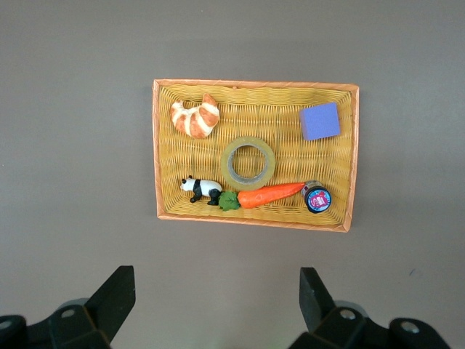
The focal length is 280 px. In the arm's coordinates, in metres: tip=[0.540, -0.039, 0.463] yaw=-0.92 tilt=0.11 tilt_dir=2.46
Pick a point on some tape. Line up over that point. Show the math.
Tape: at (241, 183)
Going straight down, the gripper lands at: (251, 184)
Gap right in the image ≈ -0.019 m
Gap up in the image ≈ 0.001 m
Image right, in the arm's axes = (cos(yaw), sin(yaw)) = (cos(-0.92), sin(-0.92)) = (0.606, -0.796)
Image up, in the arm's axes = (-sin(yaw), cos(yaw)) = (0.796, 0.606)
Move = gap right * image right + gap up * image up = -0.019 * (0.606, -0.796) + 0.001 * (0.796, 0.606) = (-0.011, 0.016) m
Target = tip + move = (0.540, -0.039) + (-0.011, 0.016) = (0.529, -0.023) m
Length of the move = sqrt((-0.011)^2 + 0.016^2) = 0.019 m
Lined up before the move (within 0.02 m)? 0.019 < 0.02, so yes
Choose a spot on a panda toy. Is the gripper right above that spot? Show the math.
Panda toy: at (202, 188)
Going straight down, the gripper lands at: (251, 184)
Gap right in the image ≈ -0.105 m
Gap up in the image ≈ -0.011 m
Image right, in the arm's axes = (cos(yaw), sin(yaw)) = (cos(-0.92), sin(-0.92)) = (0.606, -0.796)
Image up, in the arm's axes = (-sin(yaw), cos(yaw)) = (0.796, 0.606)
Move = gap right * image right + gap up * image up = -0.105 * (0.606, -0.796) + (-0.011) * (0.796, 0.606) = (-0.072, 0.077) m
Target = tip + move = (0.540, -0.039) + (-0.072, 0.077) = (0.468, 0.038) m
Length of the move = sqrt((-0.072)^2 + 0.077^2) = 0.105 m
Lined up (within 0.02 m)? 0.105 >= 0.02, so no
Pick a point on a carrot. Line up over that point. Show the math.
Carrot: at (251, 199)
Going straight down, the gripper lands at: (251, 184)
Gap right in the image ≈ 0.000 m
Gap up in the image ≈ -0.034 m
Image right, in the arm's axes = (cos(yaw), sin(yaw)) = (cos(-0.92), sin(-0.92)) = (0.606, -0.796)
Image up, in the arm's axes = (-sin(yaw), cos(yaw)) = (0.796, 0.606)
Move = gap right * image right + gap up * image up = 0.000 * (0.606, -0.796) + (-0.034) * (0.796, 0.606) = (-0.027, -0.021) m
Target = tip + move = (0.540, -0.039) + (-0.027, -0.021) = (0.513, -0.060) m
Length of the move = sqrt((-0.027)^2 + (-0.021)^2) = 0.034 m
Lined up before the move (within 0.02 m)? 0.034 >= 0.02, so no
